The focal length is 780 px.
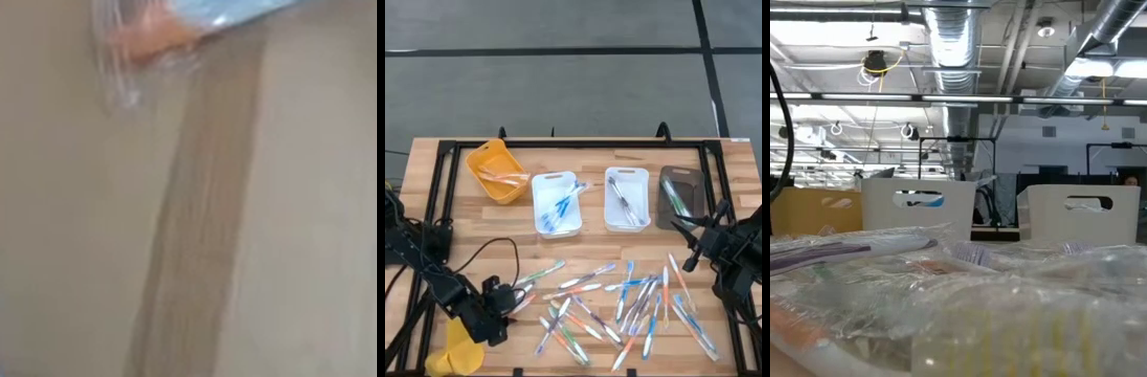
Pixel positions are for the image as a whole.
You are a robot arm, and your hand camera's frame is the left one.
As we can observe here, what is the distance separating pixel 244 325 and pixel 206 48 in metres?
0.047

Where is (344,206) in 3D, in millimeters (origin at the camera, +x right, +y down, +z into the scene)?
(26, 4, 147)

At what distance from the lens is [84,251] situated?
0.394ft

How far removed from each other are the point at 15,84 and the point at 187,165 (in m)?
0.031

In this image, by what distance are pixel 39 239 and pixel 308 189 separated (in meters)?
0.050

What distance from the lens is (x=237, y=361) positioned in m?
0.128

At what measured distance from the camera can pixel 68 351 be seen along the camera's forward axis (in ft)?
0.375

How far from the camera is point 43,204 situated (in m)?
0.119

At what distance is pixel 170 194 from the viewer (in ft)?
0.428

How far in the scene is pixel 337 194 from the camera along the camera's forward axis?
147mm

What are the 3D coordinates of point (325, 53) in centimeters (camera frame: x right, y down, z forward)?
(2.3, -2.3, 15.4)

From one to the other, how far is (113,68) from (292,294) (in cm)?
4.8

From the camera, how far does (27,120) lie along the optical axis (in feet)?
0.397

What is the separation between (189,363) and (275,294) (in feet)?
0.066

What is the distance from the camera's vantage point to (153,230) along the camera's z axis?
0.417 feet

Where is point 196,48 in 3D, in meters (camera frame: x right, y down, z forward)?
(0.001, -0.023, 0.140)

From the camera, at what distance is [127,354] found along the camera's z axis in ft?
0.391

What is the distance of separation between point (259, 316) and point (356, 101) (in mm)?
45
